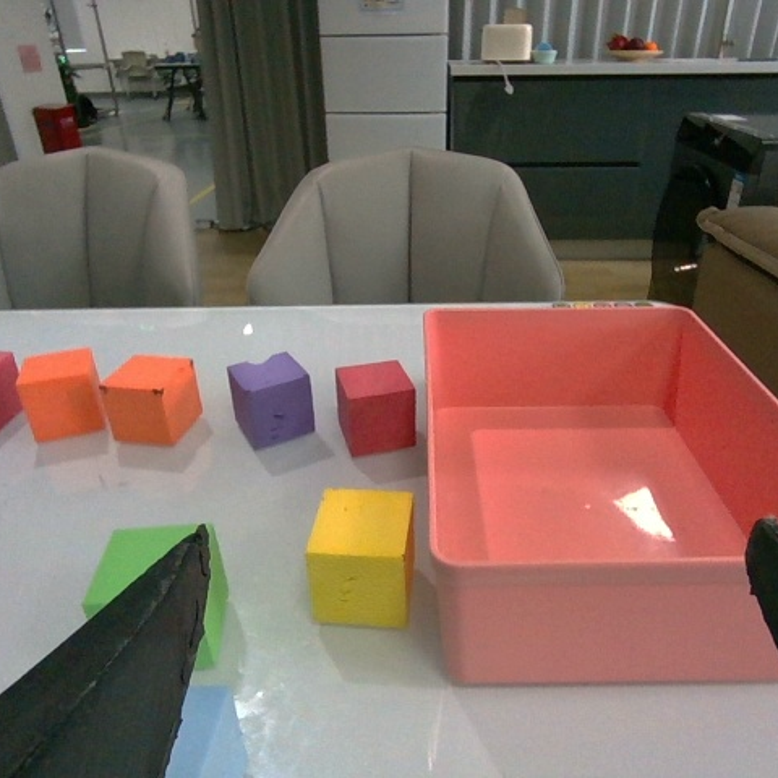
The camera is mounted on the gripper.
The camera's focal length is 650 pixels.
Of left or right, which half of the picture contains the bright green foam cube at (135, 550)? left
Should someone who says the bright green foam cube at (135, 550) appears right of the gripper in the wrist camera view be corrected? yes
